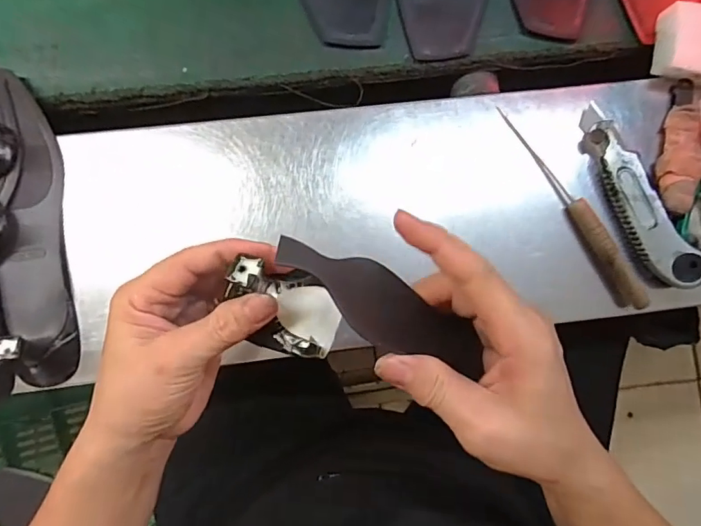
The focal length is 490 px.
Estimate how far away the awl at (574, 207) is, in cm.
39.8
